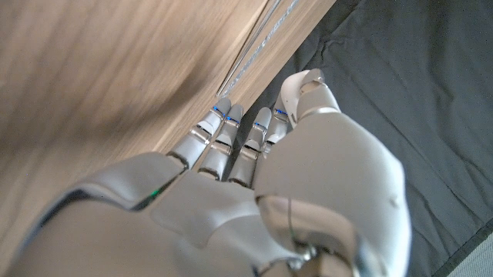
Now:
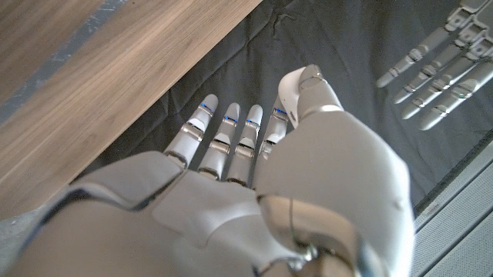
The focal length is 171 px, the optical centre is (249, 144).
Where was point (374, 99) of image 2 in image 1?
[437, 104]
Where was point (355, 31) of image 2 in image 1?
[409, 41]
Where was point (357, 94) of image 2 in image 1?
[416, 104]
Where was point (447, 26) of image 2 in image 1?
out of view
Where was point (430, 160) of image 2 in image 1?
out of view
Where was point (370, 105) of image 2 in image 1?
[433, 113]
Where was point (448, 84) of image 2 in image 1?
out of view
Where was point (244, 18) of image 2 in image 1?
[293, 55]
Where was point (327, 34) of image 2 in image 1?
[378, 50]
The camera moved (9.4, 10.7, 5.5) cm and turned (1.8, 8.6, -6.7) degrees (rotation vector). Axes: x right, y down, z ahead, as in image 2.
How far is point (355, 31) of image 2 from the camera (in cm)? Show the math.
In image 1: (409, 41)
Lens distortion: small, but non-square pixels can throw off triangulation
Depth ≈ 53.1 cm
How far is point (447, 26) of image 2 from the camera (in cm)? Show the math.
In image 1: out of view, so can't triangulate
Depth ≈ 21.9 cm
